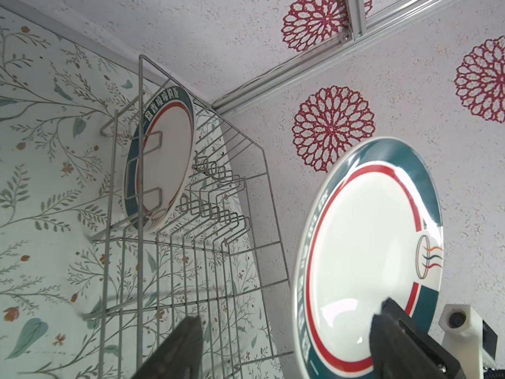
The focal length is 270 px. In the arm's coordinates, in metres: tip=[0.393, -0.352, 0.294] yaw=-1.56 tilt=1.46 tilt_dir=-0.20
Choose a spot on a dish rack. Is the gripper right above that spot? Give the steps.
Dish rack: at (195, 264)
Going straight down, the gripper lands: left of the picture
Offset right in the picture ~ 0.207 m
Offset up in the picture ~ 0.229 m
Picture right, in the arm's axes = (cos(yaw), sin(yaw)) = (cos(-1.56), sin(-1.56)) = (0.011, -1.000)
Picture up, in the arm's axes = (-sin(yaw), cos(yaw)) = (1.000, 0.011)
Move = offset right * picture right + offset up * picture up = 0.207 * (0.011, -1.000) + 0.229 * (1.000, 0.011) = (0.231, -0.204) m
Target = tip + move = (0.393, -0.352) + (0.231, -0.204) = (0.624, -0.556) m
Length of the move = sqrt(0.231**2 + (-0.204)**2) = 0.308 m
Lined up (within 0.02 m)? 0.308 >= 0.02, so no
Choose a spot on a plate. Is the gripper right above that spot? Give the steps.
Plate: at (169, 112)
Going straight down, the gripper lands: left of the picture
Offset right in the picture ~ -0.004 m
Offset up in the picture ~ 0.295 m
Picture right, in the arm's axes = (cos(yaw), sin(yaw)) = (cos(-1.56), sin(-1.56)) = (0.011, -1.000)
Picture up, in the arm's axes = (-sin(yaw), cos(yaw)) = (1.000, 0.011)
Move = offset right * picture right + offset up * picture up = -0.004 * (0.011, -1.000) + 0.295 * (1.000, 0.011) = (0.295, 0.007) m
Target = tip + move = (0.393, -0.352) + (0.295, 0.007) = (0.688, -0.345) m
Length of the move = sqrt(0.295**2 + 0.007**2) = 0.295 m
Lined up (within 0.02 m)? 0.295 >= 0.02, so no
